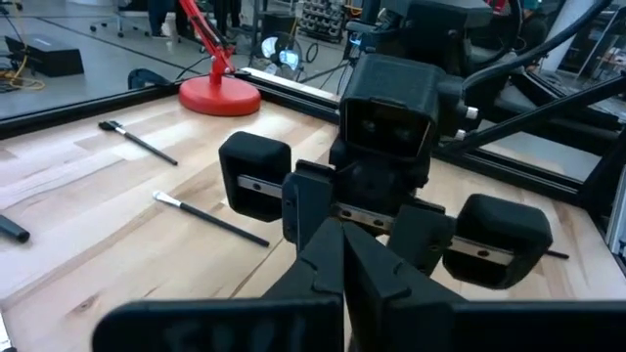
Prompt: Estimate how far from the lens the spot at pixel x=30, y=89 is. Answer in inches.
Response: 89.8 in

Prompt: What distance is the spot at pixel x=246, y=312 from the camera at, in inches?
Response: 1.4 in

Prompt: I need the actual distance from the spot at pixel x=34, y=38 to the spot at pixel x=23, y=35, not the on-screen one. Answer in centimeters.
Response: 11.1 cm

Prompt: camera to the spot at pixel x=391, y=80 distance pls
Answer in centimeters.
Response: 15.6 cm

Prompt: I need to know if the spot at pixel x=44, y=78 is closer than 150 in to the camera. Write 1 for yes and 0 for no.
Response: 1

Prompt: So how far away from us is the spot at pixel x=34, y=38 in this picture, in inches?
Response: 105.5 in

